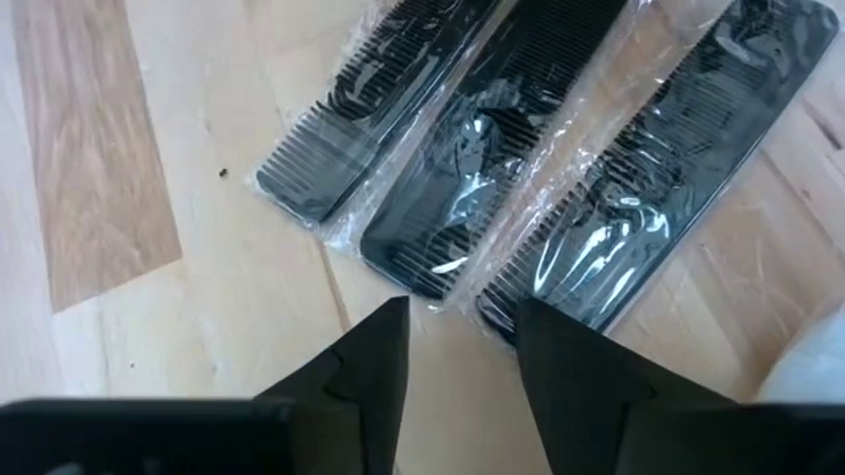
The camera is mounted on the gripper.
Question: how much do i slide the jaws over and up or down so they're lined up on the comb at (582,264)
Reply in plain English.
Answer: The alignment correction needed for the comb at (582,264) in the gripper's frame is 3.1 centimetres right and 1.0 centimetres up.

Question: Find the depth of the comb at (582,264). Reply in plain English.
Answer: In this image, the depth of the comb at (582,264) is roughly 11.1 centimetres.

